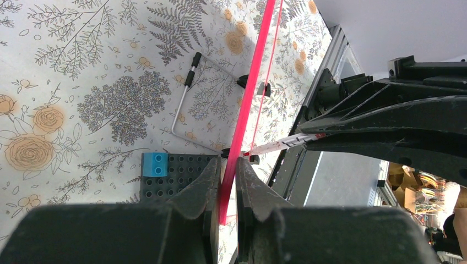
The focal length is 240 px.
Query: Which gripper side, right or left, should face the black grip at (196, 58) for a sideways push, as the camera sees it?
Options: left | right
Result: left
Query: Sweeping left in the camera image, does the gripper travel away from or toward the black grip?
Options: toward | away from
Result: toward
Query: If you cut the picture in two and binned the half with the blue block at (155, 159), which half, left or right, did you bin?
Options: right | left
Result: left
